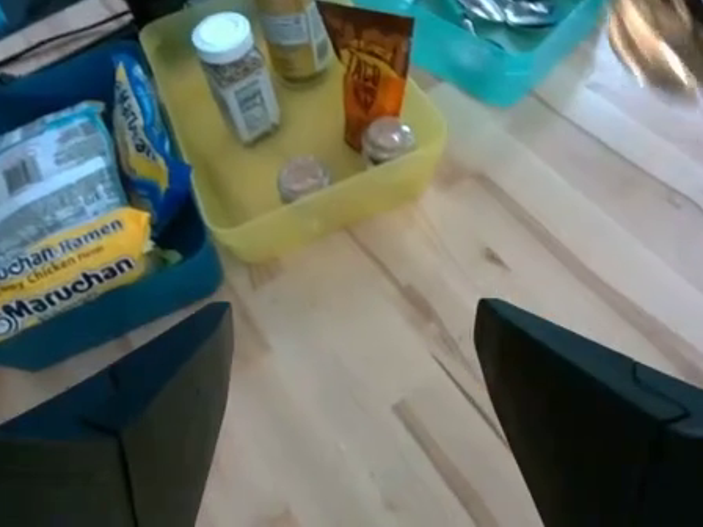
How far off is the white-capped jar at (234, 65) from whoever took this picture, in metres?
0.384 m
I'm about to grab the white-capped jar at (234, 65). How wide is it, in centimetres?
4.7 cm
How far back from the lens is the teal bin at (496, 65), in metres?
0.413 m
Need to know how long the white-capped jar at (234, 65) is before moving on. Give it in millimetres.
107 mm
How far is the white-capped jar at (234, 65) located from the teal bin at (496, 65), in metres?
0.210 m
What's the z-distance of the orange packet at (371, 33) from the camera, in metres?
0.361 m
